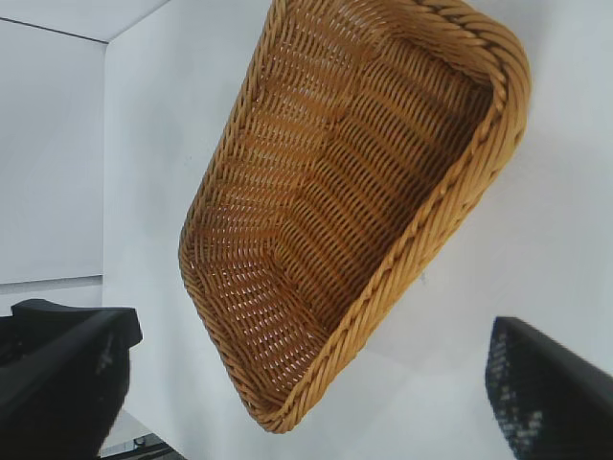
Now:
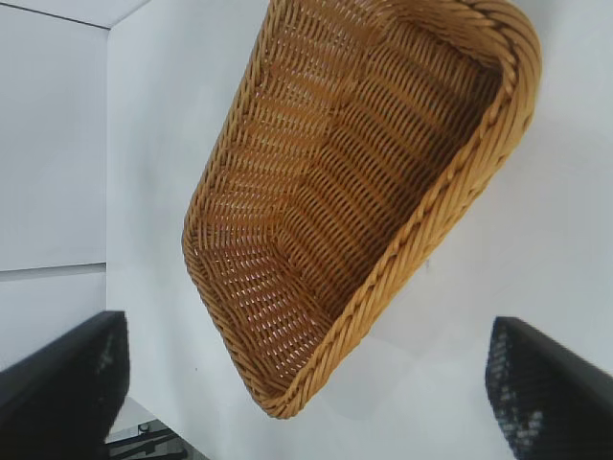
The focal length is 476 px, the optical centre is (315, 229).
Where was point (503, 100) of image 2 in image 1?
[494, 117]
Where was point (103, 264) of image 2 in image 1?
[100, 277]
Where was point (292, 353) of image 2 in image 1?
[288, 366]
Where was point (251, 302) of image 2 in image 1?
[247, 315]
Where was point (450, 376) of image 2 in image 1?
[446, 389]
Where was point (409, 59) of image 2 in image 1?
[403, 75]
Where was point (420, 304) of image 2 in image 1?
[416, 317]
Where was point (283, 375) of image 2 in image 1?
[279, 389]
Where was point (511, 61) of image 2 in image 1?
[501, 80]
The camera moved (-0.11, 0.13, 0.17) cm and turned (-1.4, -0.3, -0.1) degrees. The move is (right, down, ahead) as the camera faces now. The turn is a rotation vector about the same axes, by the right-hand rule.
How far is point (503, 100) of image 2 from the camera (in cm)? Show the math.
Same point in image 1: (494, 117)
Lens distortion: small
Corrected for the turn = (494, 117) rotated by (1.4, 0.3, 0.1) degrees = (498, 105)
Disparity in x = 498 - 503 = -5 px, too small to triangulate
Depth by eye ≈ 21.5 cm
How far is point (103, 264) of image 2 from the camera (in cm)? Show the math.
Same point in image 1: (100, 277)
Lens distortion: small
Corrected for the turn = (100, 277) rotated by (1.4, 0.3, 0.1) degrees = (103, 265)
Disparity in y = 265 - 264 = 1 px, too small to triangulate
Depth by eye ≈ 83.4 cm
